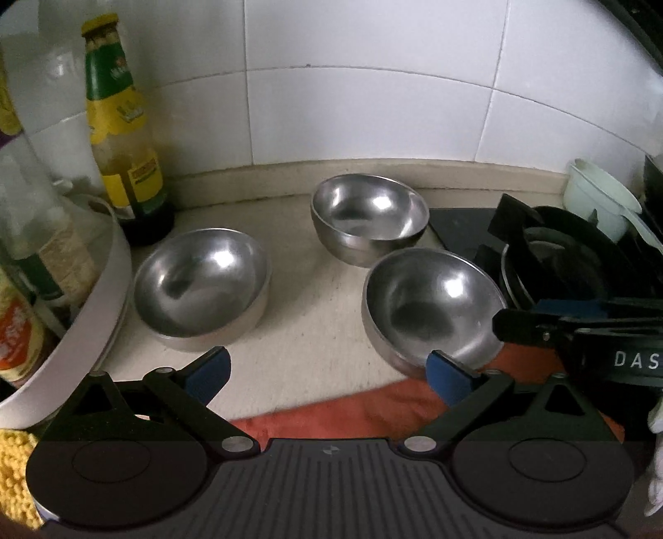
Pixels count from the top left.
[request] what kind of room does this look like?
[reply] a kitchen
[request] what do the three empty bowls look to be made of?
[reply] shiny metal, likely stainless steel
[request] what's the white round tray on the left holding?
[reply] It has bottles standing in it.
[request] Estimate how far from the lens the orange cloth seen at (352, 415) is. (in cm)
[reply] 19.6
